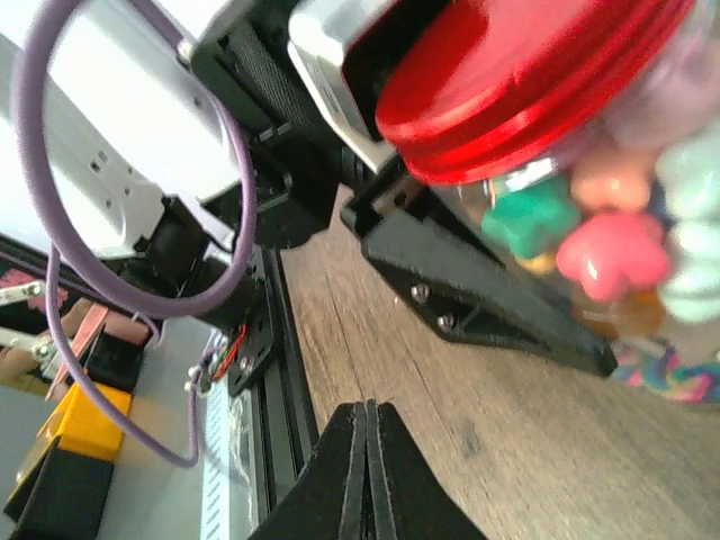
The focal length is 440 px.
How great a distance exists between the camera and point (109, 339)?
2.376 ft

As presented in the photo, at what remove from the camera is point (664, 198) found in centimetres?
9.0

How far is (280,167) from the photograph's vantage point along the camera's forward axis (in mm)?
246

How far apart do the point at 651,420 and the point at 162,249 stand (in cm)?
33.9

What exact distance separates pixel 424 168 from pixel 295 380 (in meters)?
0.258

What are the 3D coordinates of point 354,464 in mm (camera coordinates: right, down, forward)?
(0, 30, 68)

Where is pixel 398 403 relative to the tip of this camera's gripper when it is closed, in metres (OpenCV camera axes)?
(0.020, 0.037, 0.138)

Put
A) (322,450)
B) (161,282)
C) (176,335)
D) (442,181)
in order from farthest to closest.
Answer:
(176,335) → (161,282) → (442,181) → (322,450)

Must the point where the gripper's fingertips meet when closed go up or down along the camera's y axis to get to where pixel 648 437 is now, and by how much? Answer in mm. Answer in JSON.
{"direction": "down", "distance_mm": 19}

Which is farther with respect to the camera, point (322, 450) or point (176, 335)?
point (176, 335)

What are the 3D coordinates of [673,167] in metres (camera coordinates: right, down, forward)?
(0.063, -0.021, 0.087)

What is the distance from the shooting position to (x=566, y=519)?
5.74 inches

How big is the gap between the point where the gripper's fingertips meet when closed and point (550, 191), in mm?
67

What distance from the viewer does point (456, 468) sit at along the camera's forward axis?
18.8 cm

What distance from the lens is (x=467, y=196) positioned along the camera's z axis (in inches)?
4.31

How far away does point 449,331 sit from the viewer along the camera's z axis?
0.171 meters

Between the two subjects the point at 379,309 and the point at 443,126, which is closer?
the point at 443,126

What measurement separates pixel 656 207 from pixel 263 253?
44.1 centimetres

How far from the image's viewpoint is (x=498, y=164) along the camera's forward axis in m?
0.080

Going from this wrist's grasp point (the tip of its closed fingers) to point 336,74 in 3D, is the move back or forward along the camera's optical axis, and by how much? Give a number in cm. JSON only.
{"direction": "forward", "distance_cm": 2.0}

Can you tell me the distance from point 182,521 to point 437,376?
0.265 meters

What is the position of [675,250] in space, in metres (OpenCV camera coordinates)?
(0.068, -0.004, 0.094)

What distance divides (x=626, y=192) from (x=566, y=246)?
1.8cm

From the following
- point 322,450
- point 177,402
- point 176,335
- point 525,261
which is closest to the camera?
point 322,450

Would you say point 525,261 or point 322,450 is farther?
point 525,261

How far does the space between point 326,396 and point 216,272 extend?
0.181 m

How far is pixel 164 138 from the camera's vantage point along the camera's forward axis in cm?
24.1
